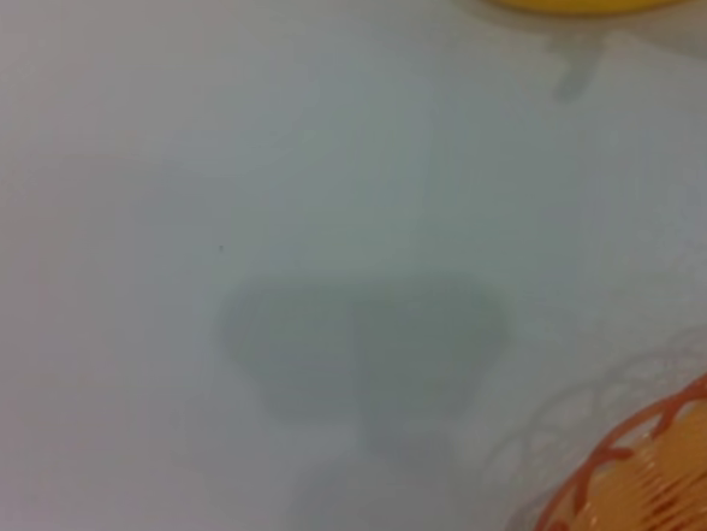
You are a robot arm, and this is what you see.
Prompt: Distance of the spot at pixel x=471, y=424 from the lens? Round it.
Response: 0.28 m.

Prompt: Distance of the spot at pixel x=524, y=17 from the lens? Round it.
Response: 0.39 m.

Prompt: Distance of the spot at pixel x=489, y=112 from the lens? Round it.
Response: 0.36 m.

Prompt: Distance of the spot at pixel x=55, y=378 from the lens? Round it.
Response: 0.32 m.

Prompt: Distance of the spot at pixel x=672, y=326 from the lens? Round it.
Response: 0.29 m.

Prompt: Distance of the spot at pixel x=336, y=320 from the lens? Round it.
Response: 0.31 m.

